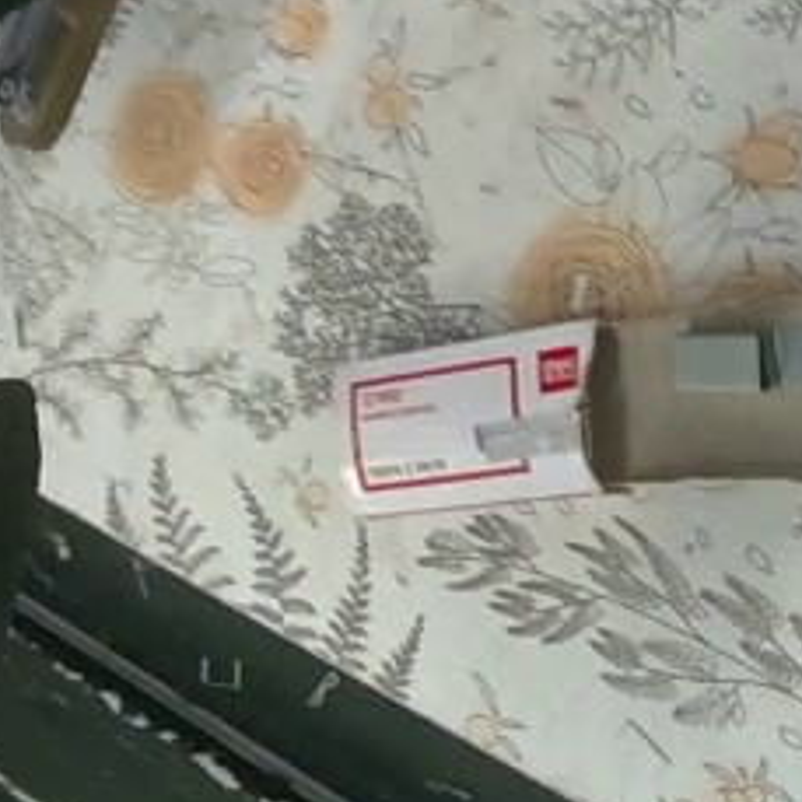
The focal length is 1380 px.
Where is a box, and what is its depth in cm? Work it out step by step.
Pixel: (576, 408)
Opposite edges: (618, 322), (633, 486)
Apparent size = sqrt((633 - 618)**2 + (486 - 322)**2) = 165 px
Actual size ~ 3.7 cm
Depth = focal length * actual size / apparent size = 1380 * 3.7 / 165 = 30.9 cm
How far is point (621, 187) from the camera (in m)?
0.318
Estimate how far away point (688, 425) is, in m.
0.299
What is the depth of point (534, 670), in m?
0.318
